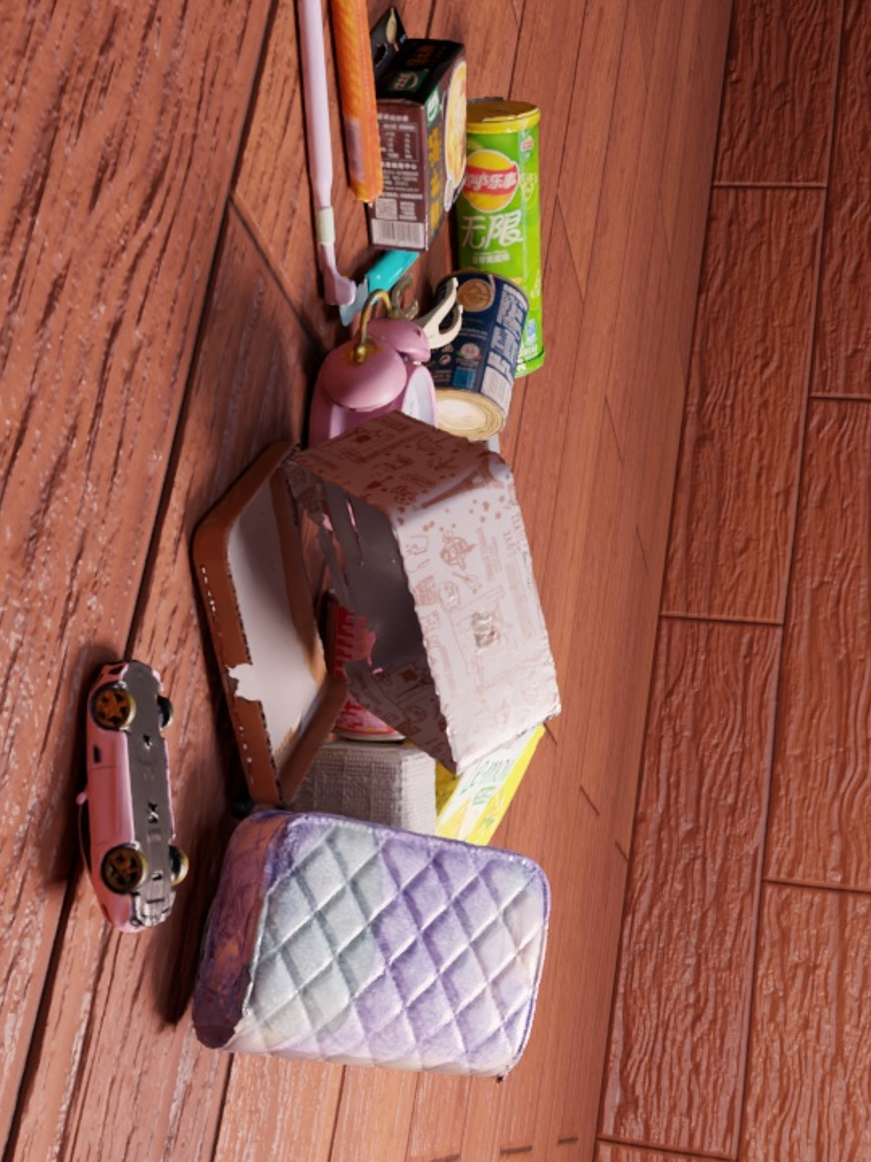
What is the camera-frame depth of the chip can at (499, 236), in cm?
120.5
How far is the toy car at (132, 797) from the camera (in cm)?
67.1
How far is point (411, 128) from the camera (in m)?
0.967
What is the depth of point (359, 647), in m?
0.941
